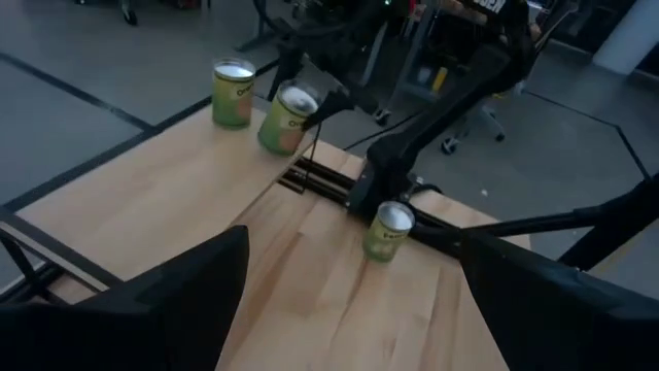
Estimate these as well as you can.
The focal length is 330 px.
- Measure how far the green can at (296, 103) sits above or below the gripper's centerline in the wrist view.
- 0.7 cm up.
- what sideways move puts the gripper in line with the green can at (296, 103)?
- It comes to 6.2 cm to the left.
